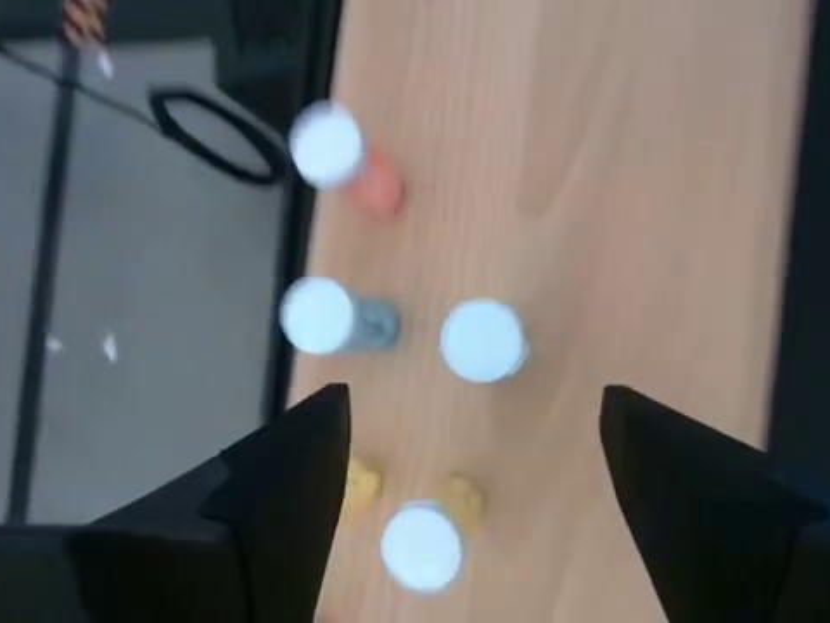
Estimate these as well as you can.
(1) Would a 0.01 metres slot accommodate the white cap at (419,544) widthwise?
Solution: no
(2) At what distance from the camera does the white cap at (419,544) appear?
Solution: 0.180 metres
